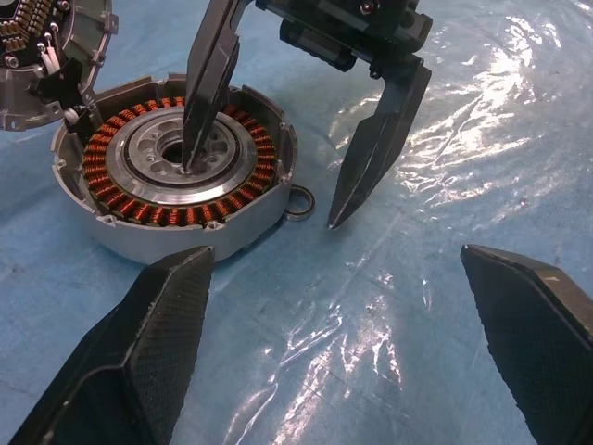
Input: Please tell me the depth of the spot at [173, 385] as seen from the camera. Measure in centimeters. Use a full sentence.
Output: From where the picture was taken, the spot at [173, 385] is about 7.6 centimeters away.
Input: From this vantage point, how far off is the spot at [118, 151] (centimeters)? Use a full sentence.
Output: In this image, the depth of the spot at [118, 151] is roughly 14.6 centimeters.
Input: Work out how far the spot at [467, 395] is from the camera's viewpoint. Measure in centimeters. Use a full sentence.
Output: From the lens, the spot at [467, 395] is about 13.5 centimeters away.
Input: For the spot at [334, 247] and the spot at [23, 64], how much farther from the camera is the first (centimeters)? Use a full sentence.
Output: The camera's distance to the spot at [334, 247] is greater than its distance to the spot at [23, 64] by 4.3 centimeters.
Input: Could you work out the distance between the spot at [118, 151] and the spot at [173, 385] (centimeters)? Use a full sentence.
Output: Going straight from the spot at [118, 151] to the spot at [173, 385] covers 10.6 centimeters.
Input: Say the depth of the spot at [310, 404]. Measure in centimeters. Use a full sentence.
Output: The z-distance from the camera to the spot at [310, 404] is 12.5 centimeters.
